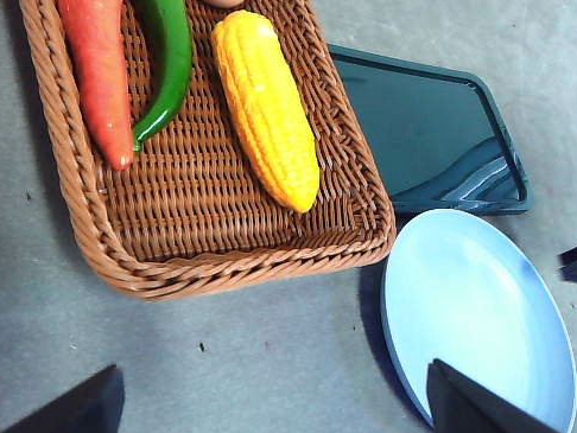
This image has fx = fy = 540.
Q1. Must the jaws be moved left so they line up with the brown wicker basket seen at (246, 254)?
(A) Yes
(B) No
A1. A

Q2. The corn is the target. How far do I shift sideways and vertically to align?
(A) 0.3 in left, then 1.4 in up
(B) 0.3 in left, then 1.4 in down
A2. A

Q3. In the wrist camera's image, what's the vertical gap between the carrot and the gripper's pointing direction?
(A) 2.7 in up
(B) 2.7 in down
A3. A

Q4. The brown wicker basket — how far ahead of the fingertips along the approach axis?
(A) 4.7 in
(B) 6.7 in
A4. B

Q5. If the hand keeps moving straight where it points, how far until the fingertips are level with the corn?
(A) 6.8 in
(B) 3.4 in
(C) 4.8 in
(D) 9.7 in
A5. D

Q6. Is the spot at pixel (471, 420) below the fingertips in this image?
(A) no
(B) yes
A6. B

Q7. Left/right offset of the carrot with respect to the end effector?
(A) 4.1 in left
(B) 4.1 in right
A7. A

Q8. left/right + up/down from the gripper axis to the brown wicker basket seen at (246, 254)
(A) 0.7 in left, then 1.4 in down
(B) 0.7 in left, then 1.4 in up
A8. A

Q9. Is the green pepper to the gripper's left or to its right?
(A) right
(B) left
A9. B

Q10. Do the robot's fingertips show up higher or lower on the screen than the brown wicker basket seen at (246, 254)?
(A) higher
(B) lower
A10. B

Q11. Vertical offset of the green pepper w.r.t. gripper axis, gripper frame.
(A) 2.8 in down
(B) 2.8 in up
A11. B

